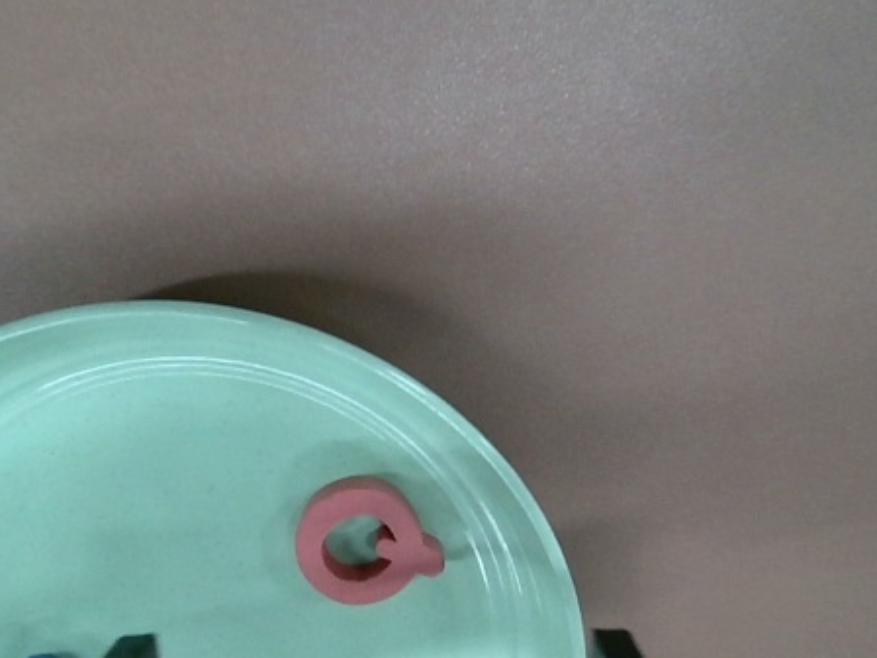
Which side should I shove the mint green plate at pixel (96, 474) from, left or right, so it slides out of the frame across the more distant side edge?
left

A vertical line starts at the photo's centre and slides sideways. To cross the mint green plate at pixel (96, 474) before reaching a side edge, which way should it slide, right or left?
left

